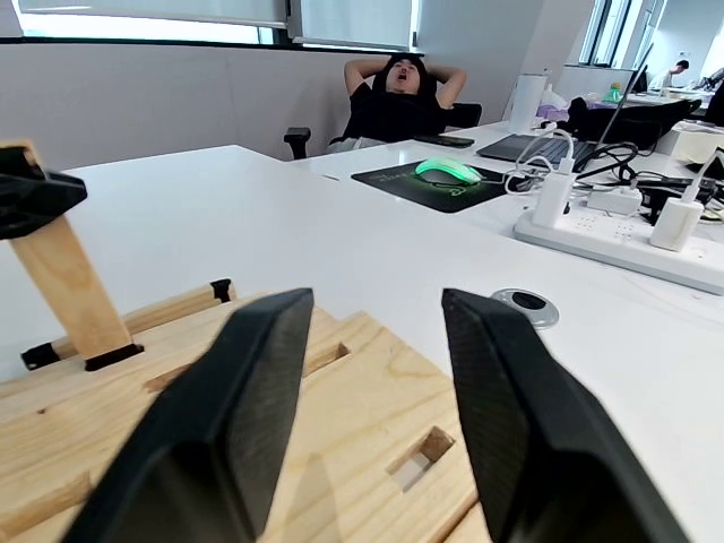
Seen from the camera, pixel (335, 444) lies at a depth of 0.169 metres.
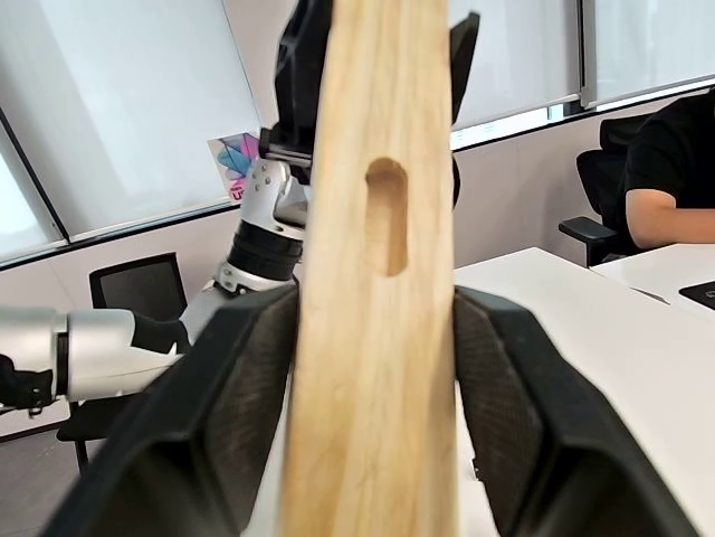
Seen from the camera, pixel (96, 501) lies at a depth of 0.045 metres.
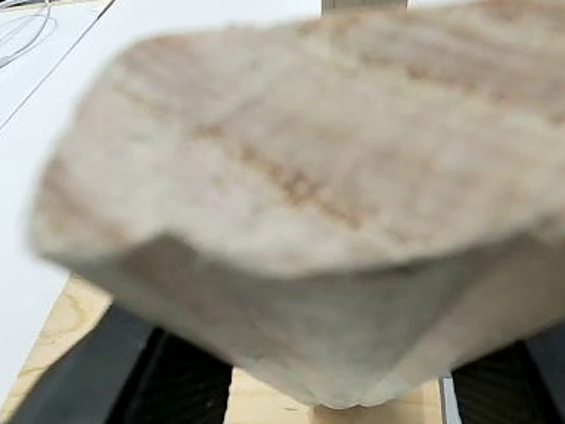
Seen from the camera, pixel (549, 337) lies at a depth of 0.057 metres.
